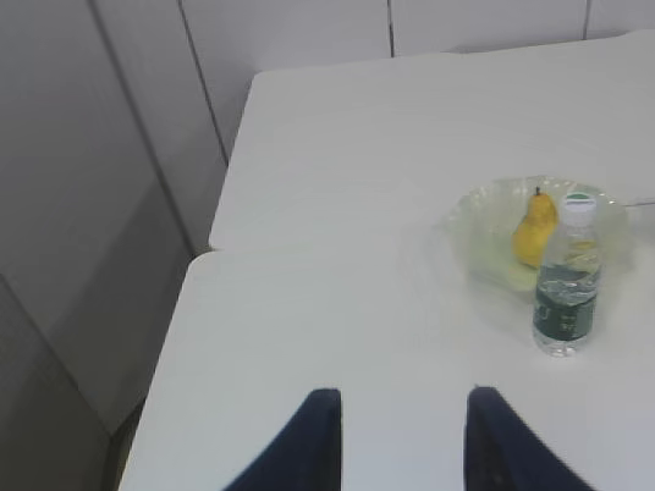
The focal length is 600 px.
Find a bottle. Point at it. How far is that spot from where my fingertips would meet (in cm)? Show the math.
Where the fingertips would meet: at (403, 431), depth: about 12.0 cm
Bottle: at (568, 277), depth: about 57.1 cm
Forward = object depth - fingertip depth = 57.1 - 12.0 = 45.1 cm
Right of the fingertips: about 16.5 cm
Down from the fingertips: about -2.7 cm
Straight-line distance = sqrt(forward^2 + right^2 + down^2) = sqrt(45.1^2 + 16.5^2 + (-2.7)^2) = 48.1 cm
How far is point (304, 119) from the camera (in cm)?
111.3
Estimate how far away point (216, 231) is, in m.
0.87
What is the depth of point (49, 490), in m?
1.15
